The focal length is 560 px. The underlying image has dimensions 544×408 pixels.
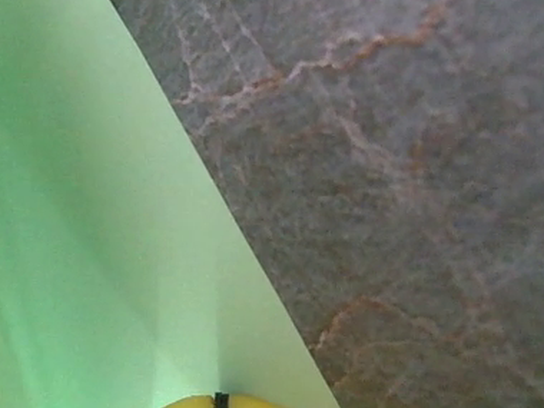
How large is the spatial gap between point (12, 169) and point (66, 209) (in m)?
0.03

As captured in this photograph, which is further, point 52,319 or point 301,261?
point 52,319

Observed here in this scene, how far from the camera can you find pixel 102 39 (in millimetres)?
87

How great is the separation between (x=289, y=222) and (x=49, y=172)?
0.07m

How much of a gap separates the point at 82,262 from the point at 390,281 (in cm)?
7.4

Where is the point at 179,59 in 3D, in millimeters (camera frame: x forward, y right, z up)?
(76, -13, 20)

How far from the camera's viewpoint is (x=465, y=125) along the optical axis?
5.1cm

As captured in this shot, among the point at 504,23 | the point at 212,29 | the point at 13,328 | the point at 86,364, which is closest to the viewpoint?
the point at 504,23

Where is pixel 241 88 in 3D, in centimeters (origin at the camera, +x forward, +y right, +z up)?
(6.9, -0.4, 1.4)

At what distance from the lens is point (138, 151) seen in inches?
3.51

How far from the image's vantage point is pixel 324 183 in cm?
6.5

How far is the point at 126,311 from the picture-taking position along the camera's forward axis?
0.353 feet

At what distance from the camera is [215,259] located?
8.4 centimetres

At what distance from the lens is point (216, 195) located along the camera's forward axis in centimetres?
7.9

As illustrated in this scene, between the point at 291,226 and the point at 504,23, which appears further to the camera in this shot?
the point at 291,226

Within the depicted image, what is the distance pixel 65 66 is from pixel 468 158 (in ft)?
0.24

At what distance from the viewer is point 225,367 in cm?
9.0
